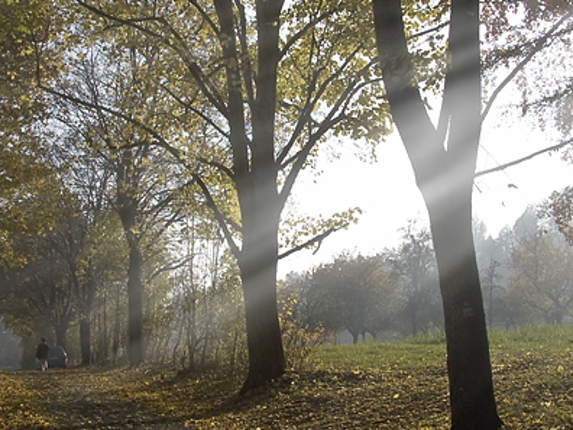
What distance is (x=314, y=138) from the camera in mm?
13858

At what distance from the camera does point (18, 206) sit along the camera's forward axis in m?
22.1

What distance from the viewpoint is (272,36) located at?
534 inches

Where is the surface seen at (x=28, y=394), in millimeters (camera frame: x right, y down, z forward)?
(-5747, 3990, 17401)

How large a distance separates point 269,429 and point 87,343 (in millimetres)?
26549

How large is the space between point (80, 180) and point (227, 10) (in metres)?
17.9

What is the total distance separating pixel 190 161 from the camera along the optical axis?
16845 mm

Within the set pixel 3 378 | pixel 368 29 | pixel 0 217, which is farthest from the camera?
pixel 3 378

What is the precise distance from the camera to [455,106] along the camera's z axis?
813 cm

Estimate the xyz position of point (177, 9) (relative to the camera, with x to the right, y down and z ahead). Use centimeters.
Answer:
(-237, -448, 1666)

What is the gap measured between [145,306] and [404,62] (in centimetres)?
2325

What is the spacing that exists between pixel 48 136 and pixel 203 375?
414 inches

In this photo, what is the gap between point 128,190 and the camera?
27.0 metres

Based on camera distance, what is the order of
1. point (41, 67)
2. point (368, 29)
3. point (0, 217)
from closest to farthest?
point (368, 29) → point (41, 67) → point (0, 217)

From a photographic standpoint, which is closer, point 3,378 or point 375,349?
point 375,349

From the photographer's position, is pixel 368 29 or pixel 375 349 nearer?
pixel 368 29

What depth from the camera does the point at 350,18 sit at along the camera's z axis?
12009 mm

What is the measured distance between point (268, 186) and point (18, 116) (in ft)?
22.9

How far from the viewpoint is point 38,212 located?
2163 cm

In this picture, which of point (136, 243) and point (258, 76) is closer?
point (258, 76)

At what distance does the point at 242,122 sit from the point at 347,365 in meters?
5.49

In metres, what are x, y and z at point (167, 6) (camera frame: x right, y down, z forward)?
(-2.70, -4.74, 17.38)

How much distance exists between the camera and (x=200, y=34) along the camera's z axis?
51.5 feet
